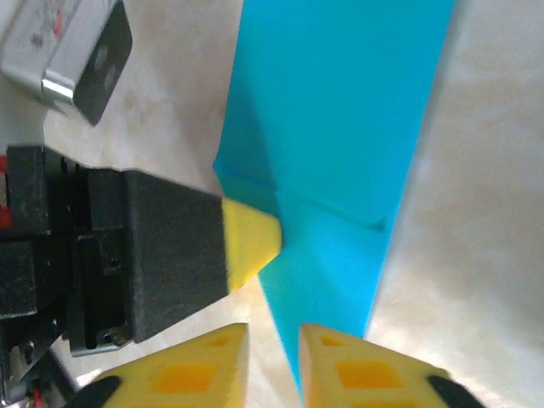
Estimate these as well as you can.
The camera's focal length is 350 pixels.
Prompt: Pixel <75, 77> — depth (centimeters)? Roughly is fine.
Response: Roughly 12 cm from the viewpoint.

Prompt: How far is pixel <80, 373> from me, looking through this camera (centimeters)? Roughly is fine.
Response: The depth is 31 cm.

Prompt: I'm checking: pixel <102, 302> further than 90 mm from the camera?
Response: Yes.

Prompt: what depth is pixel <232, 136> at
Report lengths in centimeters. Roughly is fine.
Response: The depth is 17 cm.

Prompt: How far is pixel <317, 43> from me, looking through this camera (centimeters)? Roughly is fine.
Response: 14 cm.

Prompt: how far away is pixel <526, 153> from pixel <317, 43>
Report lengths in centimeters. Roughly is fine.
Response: approx 9 cm

